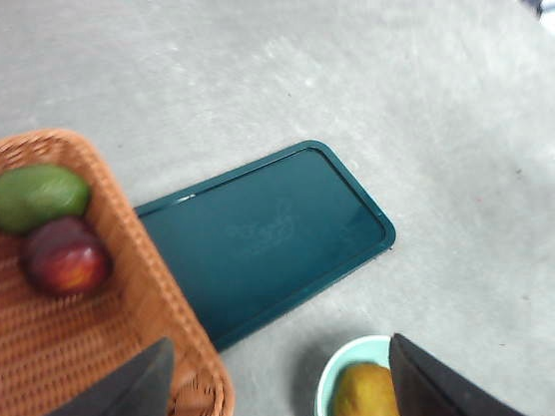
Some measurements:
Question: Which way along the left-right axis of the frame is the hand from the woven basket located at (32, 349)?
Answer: right

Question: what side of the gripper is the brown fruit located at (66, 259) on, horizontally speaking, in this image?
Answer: left

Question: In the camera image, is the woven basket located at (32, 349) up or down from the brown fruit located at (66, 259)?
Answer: down

